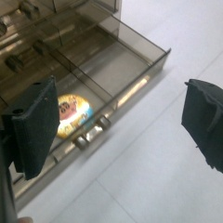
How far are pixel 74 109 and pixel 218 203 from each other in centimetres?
14.3

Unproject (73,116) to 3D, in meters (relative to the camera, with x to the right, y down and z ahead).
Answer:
(-0.035, 0.005, 0.187)

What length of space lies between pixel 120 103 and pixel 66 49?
0.089 meters

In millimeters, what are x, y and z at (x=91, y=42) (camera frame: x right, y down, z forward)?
(-24, -82, 236)

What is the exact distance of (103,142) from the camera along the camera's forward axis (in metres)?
0.177

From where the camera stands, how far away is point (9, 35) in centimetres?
13.5

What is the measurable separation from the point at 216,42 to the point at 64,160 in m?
0.231

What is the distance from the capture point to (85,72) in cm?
21.4

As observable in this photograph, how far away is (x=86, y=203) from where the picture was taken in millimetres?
151

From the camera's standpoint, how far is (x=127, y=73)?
21.8 centimetres

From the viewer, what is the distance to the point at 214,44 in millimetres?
251

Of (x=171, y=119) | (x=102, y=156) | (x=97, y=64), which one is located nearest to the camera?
(x=102, y=156)

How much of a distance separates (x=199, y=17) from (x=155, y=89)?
0.489 feet

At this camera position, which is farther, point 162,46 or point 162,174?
point 162,46

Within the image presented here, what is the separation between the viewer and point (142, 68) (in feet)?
0.731

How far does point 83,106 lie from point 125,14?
158 millimetres

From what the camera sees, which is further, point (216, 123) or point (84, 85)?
point (84, 85)

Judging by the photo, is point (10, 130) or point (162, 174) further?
point (162, 174)

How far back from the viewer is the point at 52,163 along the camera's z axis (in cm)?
16.1

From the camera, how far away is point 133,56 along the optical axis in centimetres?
23.1

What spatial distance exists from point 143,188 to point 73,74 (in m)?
0.130

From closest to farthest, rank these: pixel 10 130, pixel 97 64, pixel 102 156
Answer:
pixel 10 130 → pixel 102 156 → pixel 97 64

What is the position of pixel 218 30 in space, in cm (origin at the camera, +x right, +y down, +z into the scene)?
(14.1, -10.8, 26.8)
